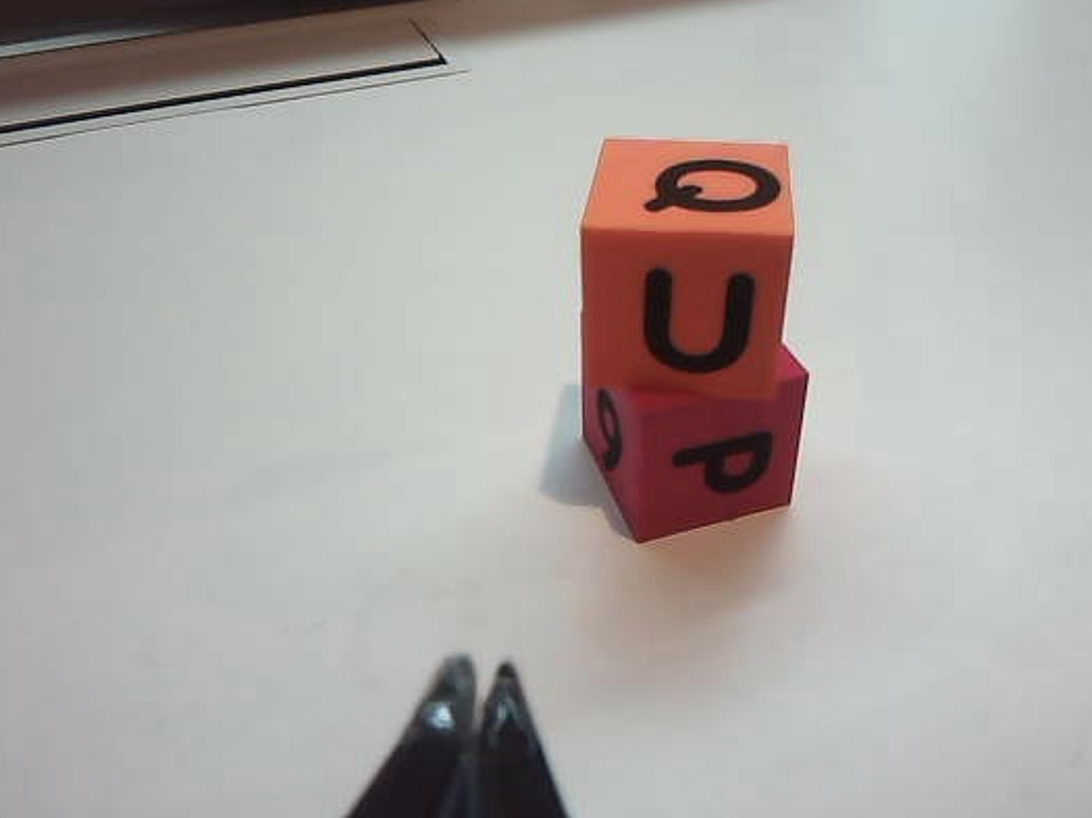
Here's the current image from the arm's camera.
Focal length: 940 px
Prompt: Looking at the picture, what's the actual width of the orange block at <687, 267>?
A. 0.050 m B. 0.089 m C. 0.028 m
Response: A.

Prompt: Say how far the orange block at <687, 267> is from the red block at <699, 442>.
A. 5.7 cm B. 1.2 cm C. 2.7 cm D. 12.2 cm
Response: A.

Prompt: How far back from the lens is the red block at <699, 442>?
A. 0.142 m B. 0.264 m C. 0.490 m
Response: B.

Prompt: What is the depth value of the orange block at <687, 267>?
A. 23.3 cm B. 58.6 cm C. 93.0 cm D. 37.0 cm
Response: A.

